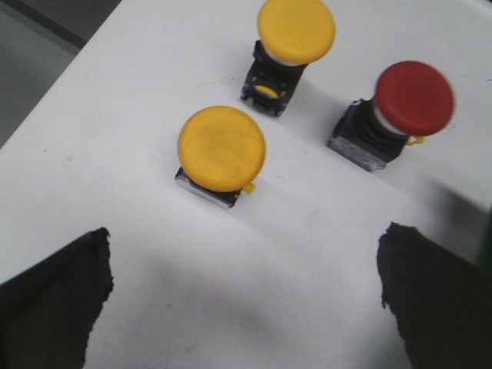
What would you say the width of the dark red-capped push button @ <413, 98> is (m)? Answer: approximately 0.038 metres
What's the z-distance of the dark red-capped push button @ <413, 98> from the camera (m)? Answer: approximately 0.178 metres
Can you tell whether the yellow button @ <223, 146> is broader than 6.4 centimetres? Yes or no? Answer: no
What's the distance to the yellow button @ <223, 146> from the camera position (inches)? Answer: approximately 6.3 inches
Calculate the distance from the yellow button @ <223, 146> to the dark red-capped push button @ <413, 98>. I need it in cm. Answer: approximately 9.3 centimetres
